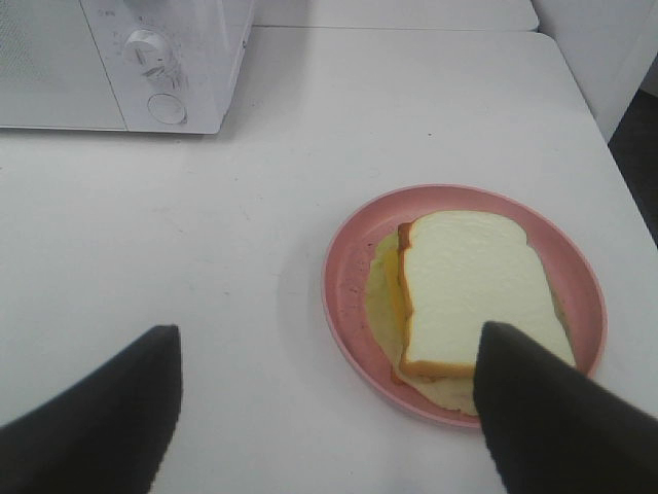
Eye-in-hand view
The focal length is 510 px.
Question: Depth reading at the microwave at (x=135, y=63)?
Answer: 44.3 cm

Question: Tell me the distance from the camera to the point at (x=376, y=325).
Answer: 37.8 cm

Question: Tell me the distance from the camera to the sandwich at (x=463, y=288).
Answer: 36.0 cm

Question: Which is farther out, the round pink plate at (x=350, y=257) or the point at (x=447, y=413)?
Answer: the round pink plate at (x=350, y=257)

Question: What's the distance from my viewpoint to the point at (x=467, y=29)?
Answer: 68.4 cm

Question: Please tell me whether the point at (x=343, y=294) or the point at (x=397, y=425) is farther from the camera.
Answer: the point at (x=343, y=294)

